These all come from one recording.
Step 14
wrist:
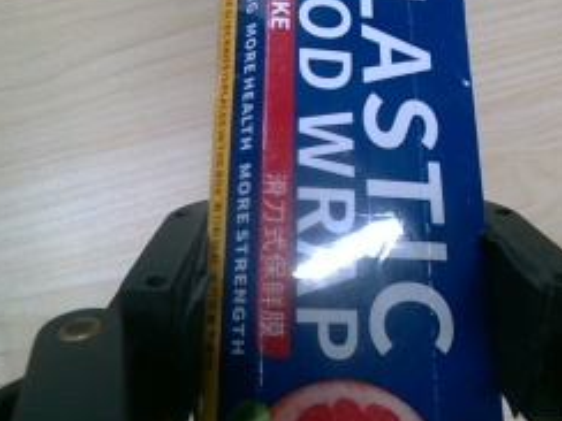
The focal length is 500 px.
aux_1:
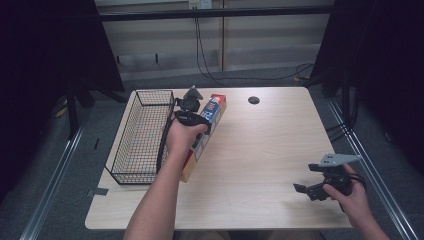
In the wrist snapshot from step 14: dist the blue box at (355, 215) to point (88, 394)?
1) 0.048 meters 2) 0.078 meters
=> 1
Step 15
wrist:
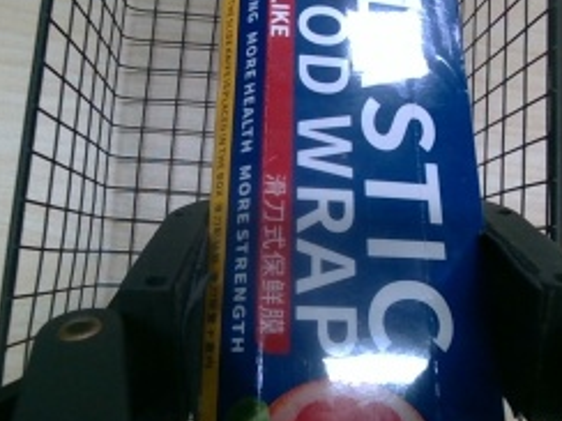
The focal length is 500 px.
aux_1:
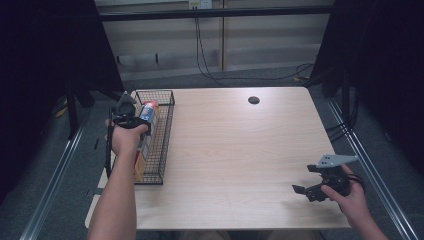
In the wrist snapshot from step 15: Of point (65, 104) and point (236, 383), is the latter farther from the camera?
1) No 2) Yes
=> 1
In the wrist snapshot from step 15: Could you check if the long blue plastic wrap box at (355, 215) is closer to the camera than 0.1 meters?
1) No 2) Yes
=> 2
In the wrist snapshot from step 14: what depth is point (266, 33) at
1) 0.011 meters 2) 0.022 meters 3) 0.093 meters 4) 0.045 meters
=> 3
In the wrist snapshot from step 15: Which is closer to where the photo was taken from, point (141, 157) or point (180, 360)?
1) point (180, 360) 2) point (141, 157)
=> 1
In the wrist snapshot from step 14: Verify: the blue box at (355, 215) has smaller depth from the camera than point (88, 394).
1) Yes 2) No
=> 2
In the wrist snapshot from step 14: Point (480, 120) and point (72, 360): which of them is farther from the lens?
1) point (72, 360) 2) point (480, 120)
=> 2
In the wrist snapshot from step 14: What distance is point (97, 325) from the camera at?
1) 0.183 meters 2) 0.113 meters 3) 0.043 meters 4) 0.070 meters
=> 4
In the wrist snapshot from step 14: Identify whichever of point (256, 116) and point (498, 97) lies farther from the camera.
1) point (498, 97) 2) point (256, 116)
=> 1
